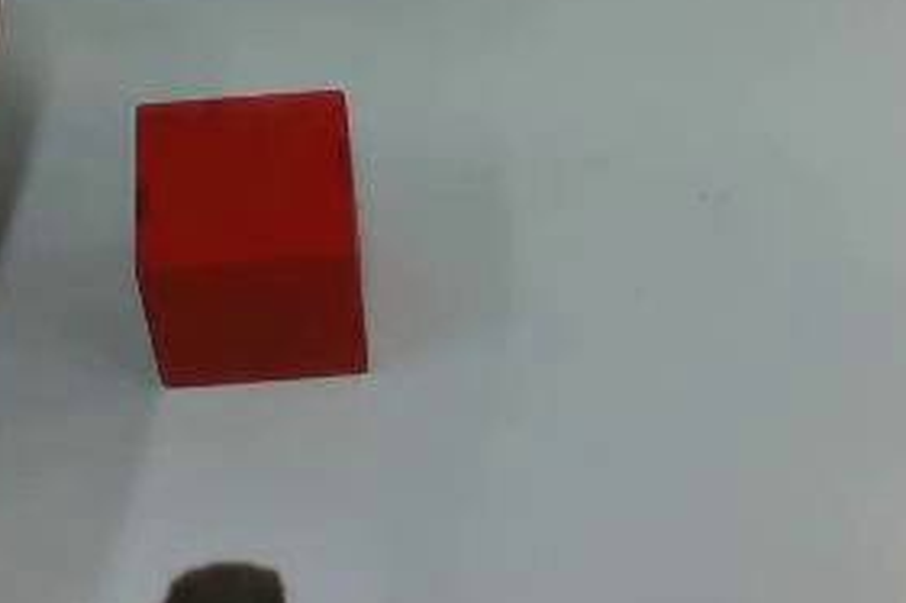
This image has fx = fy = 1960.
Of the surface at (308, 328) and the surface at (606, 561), the surface at (308, 328) is higher.
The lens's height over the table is 389 millimetres.
